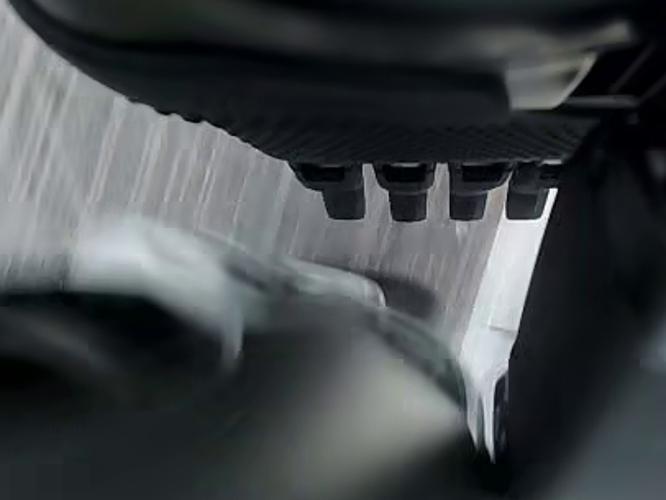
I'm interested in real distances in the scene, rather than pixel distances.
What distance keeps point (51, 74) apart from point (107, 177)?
0.132 metres

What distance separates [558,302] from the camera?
6.2cm

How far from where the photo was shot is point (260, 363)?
12.1 centimetres

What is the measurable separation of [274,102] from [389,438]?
75mm

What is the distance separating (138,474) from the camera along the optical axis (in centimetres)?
9.1

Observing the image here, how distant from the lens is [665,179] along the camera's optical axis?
0.154 ft

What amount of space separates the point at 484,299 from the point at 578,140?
1.857ft

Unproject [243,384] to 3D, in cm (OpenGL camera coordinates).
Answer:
(-2.0, -3.0, -11.4)

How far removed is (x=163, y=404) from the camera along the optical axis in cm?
10.6

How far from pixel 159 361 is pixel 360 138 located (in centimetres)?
7.8

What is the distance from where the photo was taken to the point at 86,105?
670 millimetres

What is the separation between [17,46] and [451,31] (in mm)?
758

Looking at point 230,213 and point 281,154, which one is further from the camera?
point 230,213

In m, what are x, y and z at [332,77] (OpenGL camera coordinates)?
(0.000, 0.019, -0.059)

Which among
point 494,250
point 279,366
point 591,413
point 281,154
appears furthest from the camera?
point 494,250

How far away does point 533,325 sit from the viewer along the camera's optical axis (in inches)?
2.75

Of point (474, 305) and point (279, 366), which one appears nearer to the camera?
point (279, 366)

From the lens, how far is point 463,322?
0.625 m

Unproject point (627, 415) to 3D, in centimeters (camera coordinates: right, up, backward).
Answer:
(3.5, -2.0, -5.2)

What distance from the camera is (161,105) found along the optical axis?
7.1cm

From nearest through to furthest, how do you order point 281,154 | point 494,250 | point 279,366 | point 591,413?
point 591,413 < point 281,154 < point 279,366 < point 494,250

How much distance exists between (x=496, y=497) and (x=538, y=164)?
0.218 ft

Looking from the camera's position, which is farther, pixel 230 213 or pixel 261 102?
pixel 230 213
